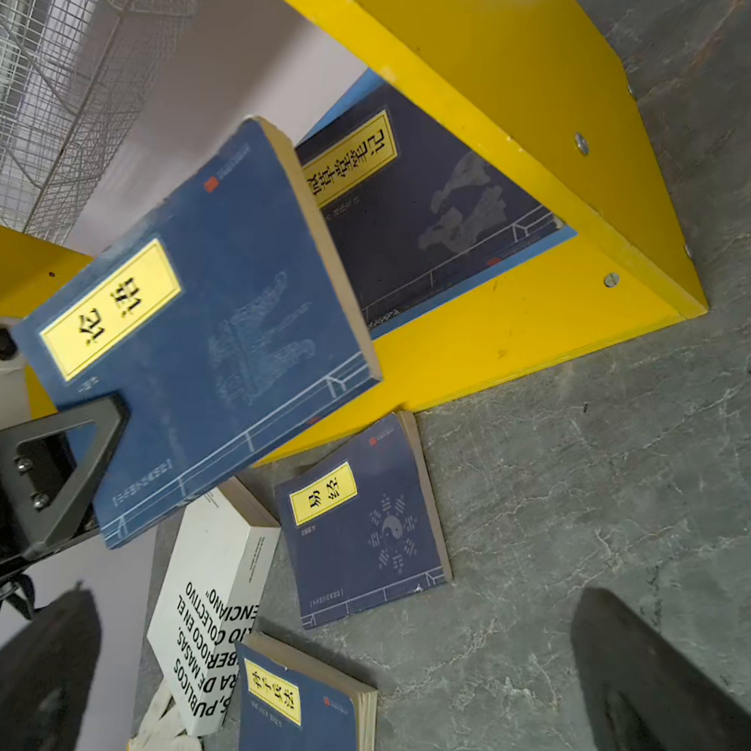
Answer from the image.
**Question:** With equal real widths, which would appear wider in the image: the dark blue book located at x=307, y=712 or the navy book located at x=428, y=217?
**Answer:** The navy book

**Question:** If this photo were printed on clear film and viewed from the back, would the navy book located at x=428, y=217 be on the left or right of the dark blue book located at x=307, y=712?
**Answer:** Left

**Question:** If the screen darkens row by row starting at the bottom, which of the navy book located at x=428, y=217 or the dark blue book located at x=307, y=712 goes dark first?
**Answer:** The dark blue book

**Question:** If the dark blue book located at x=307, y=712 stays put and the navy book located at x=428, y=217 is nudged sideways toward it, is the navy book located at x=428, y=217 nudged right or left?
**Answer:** Left

